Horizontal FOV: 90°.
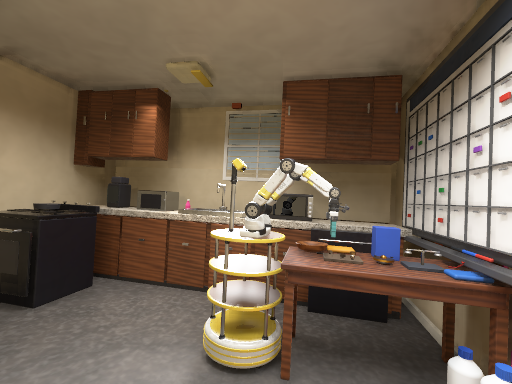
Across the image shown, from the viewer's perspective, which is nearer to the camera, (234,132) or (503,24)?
(503,24)

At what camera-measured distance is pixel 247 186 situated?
13.295 ft

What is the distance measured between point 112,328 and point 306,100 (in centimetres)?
311.2

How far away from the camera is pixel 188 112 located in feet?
14.629

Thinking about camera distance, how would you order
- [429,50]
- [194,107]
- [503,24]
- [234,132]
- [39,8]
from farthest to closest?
[194,107], [234,132], [429,50], [39,8], [503,24]

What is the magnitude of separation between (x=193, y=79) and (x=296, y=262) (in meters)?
2.616

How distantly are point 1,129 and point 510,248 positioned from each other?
4.767 meters

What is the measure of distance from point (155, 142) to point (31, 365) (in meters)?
2.674

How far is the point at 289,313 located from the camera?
1.659 m

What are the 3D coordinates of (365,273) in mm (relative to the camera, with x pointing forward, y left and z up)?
(1539, -664, -494)

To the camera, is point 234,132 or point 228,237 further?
point 234,132

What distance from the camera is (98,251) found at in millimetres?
3436

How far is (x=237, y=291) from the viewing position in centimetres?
197.5

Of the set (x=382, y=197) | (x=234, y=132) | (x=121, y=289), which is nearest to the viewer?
(x=121, y=289)

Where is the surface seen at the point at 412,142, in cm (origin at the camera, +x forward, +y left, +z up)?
(269.8, -166.4, 52.6)

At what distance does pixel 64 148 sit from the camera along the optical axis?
3.775 m

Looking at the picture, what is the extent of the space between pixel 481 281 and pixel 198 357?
187.2 cm

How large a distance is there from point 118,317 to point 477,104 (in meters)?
3.296

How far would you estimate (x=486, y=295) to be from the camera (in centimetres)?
141.5

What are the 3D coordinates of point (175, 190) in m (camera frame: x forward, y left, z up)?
(4.330, 1.374, 0.026)

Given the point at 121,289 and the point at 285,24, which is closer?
the point at 285,24

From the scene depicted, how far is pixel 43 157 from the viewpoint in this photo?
11.447 feet

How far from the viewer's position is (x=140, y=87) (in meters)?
3.694
